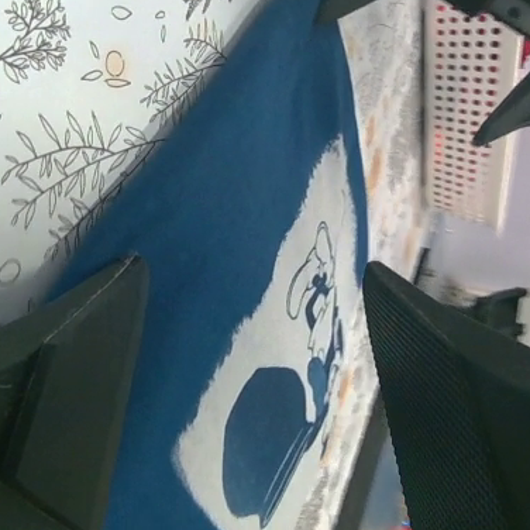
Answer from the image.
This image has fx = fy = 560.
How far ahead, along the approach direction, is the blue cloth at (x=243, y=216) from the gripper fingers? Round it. Approximately 4 cm.
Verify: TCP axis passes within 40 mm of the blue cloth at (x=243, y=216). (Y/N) Y
